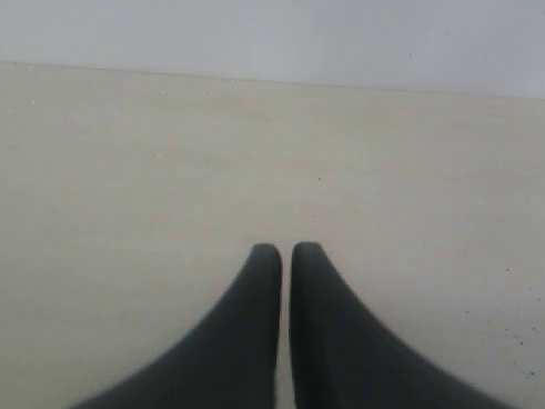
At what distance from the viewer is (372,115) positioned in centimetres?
61.8

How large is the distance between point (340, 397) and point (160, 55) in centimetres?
66.0

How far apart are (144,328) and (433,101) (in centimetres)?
45.1

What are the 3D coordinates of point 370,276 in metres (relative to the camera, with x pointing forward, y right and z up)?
(0.403, 0.071, -0.052)

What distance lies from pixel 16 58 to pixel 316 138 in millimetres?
404

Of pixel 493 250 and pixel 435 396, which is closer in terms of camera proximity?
pixel 435 396

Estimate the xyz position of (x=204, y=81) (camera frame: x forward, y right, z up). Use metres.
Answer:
(0.676, -0.085, 0.153)

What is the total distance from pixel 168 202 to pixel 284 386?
19.7 cm

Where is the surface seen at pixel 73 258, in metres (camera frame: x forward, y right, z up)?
(0.409, -0.144, -0.039)

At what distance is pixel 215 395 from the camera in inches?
2.45

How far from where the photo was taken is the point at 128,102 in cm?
61.9

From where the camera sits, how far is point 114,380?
0.33m

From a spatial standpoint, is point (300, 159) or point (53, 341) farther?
point (300, 159)

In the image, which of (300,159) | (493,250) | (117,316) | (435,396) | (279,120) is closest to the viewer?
(435,396)

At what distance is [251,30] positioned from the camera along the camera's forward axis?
0.64 metres

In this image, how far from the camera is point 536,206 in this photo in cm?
48.2

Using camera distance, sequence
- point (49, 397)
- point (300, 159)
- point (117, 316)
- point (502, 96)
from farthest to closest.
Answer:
point (502, 96)
point (300, 159)
point (117, 316)
point (49, 397)

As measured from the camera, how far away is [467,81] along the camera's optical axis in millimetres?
662

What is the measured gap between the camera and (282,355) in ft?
0.36

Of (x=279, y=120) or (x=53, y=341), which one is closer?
(x=53, y=341)

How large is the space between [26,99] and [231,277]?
367 millimetres

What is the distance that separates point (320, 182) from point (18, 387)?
0.28m

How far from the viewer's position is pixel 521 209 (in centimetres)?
47.6
